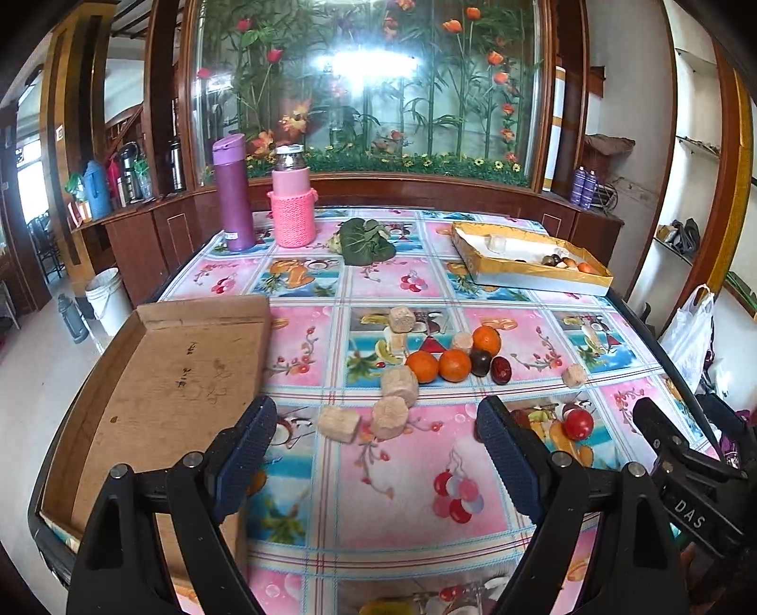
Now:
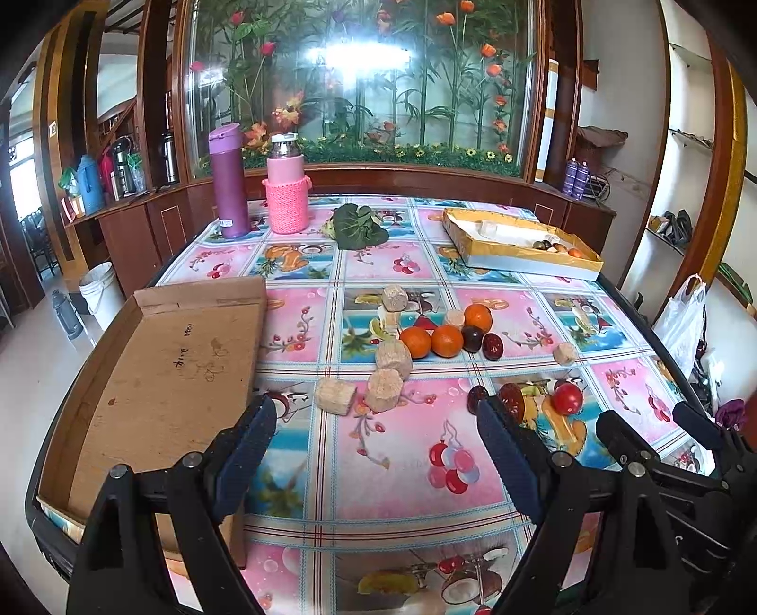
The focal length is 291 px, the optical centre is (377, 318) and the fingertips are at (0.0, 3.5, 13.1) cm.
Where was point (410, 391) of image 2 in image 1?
[416, 418]
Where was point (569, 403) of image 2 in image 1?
[578, 428]
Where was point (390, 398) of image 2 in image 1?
[395, 427]
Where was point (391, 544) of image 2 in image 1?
[393, 572]
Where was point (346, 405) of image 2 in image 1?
[351, 434]
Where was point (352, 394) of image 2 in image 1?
[357, 422]
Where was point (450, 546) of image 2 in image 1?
[452, 575]
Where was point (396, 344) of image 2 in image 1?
[402, 370]
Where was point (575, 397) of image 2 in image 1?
[585, 422]
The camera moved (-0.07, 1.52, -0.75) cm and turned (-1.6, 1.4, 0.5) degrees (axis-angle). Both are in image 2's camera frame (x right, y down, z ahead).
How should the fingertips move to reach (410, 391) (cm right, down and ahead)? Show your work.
Match in image 1: (416, 418)
Lens distortion: too large to triangulate
Depth by eye ≈ 25.4 cm
Right of the camera ≈ 3.0 cm
Down from the camera ≈ 6.5 cm
Offset = (right, down, depth) - fingertips = (3.0, 6.5, 25.4) - (0.0, 3.5, 13.1) = (3.0, 3.0, 12.3) cm
Between the fingers? no
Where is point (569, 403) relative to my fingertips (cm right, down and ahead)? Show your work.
Match in image 1: (578, 428)
Lens distortion: too large to triangulate
Depth by eye ≈ 21.7 cm
Right of the camera ≈ 17.7 cm
Down from the camera ≈ 7.8 cm
Offset = (right, down, depth) - fingertips = (17.7, 7.8, 21.7) - (0.0, 3.5, 13.1) = (17.7, 4.3, 8.6) cm
Between the fingers? no
